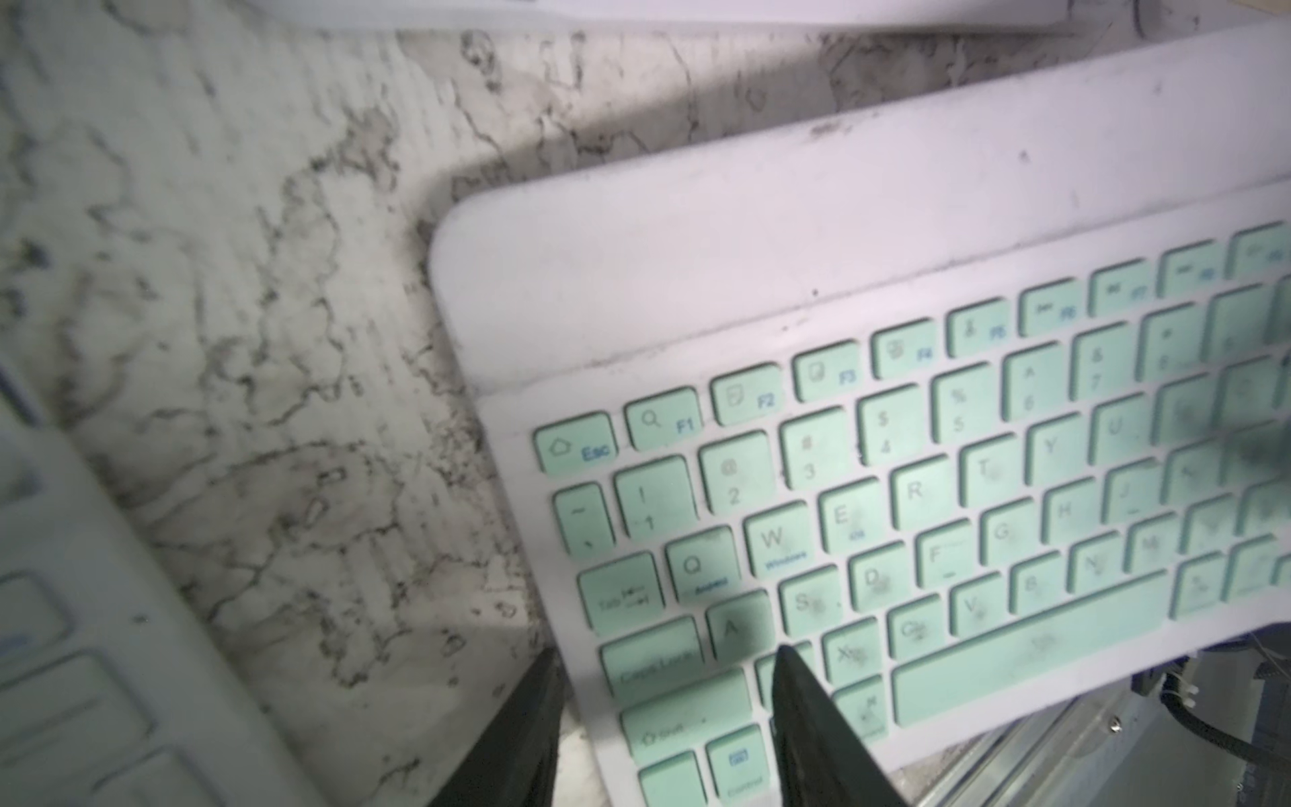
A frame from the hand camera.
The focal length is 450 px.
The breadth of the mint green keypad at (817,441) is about 14 millimeters.
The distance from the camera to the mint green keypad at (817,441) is 85 millimeters.
